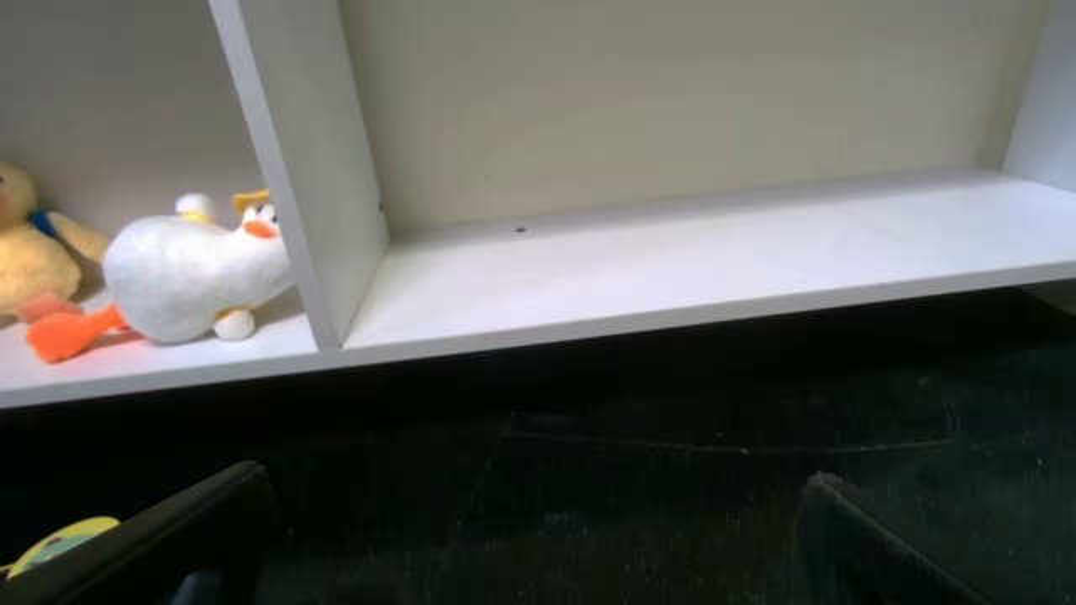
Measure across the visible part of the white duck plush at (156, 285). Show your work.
True size ≈ 7.4 cm
Opposite edges: (148, 218), (163, 341)
Size in the image = √((163 − 148)² + (341 − 218)²) = 124 px
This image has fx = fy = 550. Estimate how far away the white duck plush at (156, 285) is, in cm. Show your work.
Depth = focal length × true size ÷ size in the image = 550 × 7.4 ÷ 124 = 32.8 cm
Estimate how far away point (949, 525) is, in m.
0.27
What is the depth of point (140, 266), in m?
0.31
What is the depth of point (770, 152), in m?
0.47
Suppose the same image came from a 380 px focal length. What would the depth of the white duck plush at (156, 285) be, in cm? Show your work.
Depth = focal length × true size ÷ size in the image = 380 × 7.4 ÷ 124 = 22.7 cm
